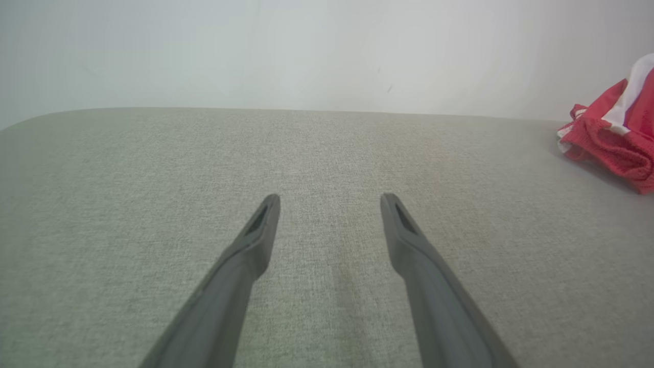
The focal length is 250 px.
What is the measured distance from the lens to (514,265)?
16.9 cm

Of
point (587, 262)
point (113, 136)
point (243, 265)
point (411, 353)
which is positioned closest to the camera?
point (243, 265)

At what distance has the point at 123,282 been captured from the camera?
0.137 metres

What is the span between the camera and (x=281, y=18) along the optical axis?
435 millimetres

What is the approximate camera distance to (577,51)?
0.541 m

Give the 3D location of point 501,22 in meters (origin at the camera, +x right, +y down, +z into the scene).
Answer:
(0.364, -0.358, 0.488)

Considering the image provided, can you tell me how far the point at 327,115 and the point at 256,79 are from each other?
0.224m

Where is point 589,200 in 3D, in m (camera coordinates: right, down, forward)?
(0.266, 0.005, 0.235)

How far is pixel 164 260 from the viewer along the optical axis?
14.9cm

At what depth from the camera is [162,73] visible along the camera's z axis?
452 mm

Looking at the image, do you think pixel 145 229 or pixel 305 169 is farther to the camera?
pixel 305 169

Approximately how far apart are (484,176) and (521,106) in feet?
1.759

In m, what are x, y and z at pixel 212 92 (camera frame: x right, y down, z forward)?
(-0.229, -0.206, 0.489)

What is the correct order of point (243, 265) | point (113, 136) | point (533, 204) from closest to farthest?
1. point (243, 265)
2. point (533, 204)
3. point (113, 136)

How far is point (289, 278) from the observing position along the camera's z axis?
147 mm

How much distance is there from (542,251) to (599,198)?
139 mm

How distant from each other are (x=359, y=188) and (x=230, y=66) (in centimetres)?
41.1

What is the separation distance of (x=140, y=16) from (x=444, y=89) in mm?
611

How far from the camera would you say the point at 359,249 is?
167 millimetres

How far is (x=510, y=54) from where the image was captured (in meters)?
0.529

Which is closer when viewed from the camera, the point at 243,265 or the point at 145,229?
the point at 243,265

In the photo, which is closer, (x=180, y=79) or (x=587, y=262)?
(x=587, y=262)

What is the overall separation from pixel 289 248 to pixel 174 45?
1.563 ft
